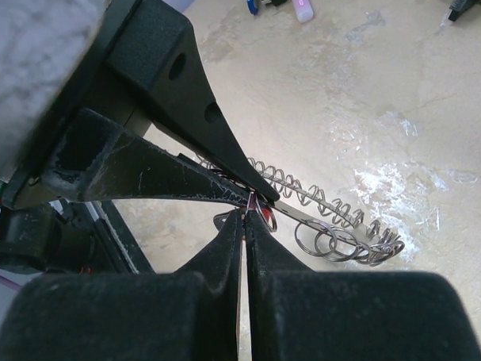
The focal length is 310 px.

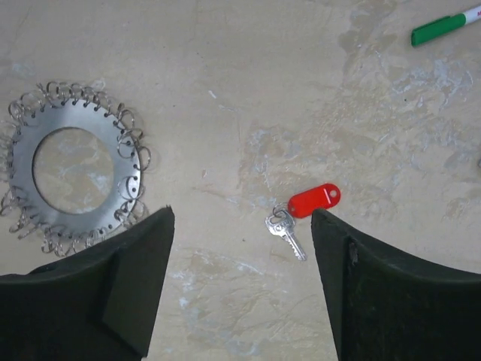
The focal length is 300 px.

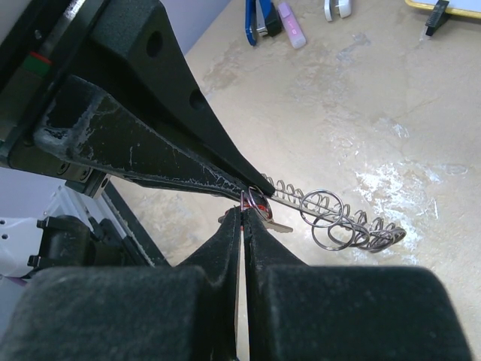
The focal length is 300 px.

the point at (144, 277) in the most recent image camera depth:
3.4 centimeters
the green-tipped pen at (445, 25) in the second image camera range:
24.0 centimeters
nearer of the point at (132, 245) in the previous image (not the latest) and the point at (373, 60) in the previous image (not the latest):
The point at (132, 245) in the previous image (not the latest)
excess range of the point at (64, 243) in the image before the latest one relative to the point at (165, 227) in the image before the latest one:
16.0 centimeters
